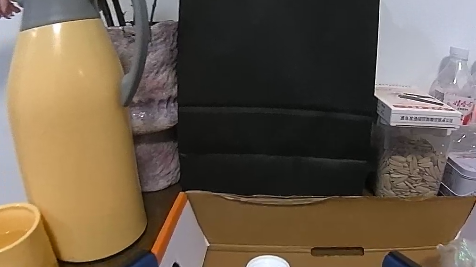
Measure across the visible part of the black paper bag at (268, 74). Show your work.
Physical span ≈ 25.4 cm
Endpoints: (177, 71), (374, 78)
Apparent span = √((374 − 177)² + (78 − 71)²) = 197 px
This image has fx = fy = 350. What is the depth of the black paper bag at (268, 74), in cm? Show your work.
Depth = focal length × physical span ÷ apparent span = 350 × 25.4 ÷ 197 = 45.1 cm
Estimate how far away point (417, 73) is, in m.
0.533
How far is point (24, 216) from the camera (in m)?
0.300
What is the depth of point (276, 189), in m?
0.488
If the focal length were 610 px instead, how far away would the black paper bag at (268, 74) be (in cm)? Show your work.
Depth = focal length × physical span ÷ apparent span = 610 × 25.4 ÷ 197 = 78.6 cm
